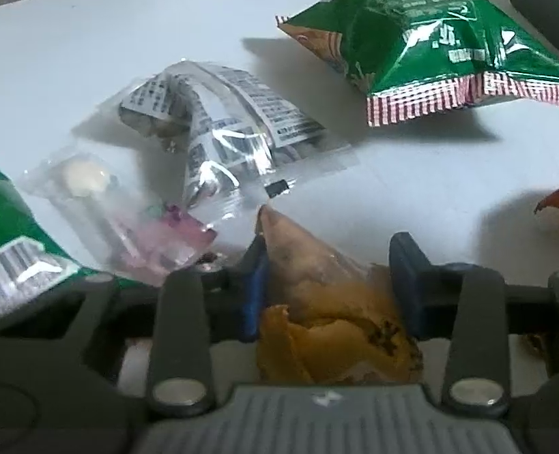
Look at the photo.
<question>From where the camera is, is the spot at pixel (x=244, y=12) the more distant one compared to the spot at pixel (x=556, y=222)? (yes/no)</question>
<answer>Yes</answer>
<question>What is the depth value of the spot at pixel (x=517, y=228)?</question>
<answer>That's 19.7 centimetres.</answer>
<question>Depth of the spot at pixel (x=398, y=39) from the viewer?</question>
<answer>17.7 centimetres.</answer>
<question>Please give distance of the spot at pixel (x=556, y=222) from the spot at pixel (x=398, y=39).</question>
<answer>That's roughly 10.6 centimetres.</answer>
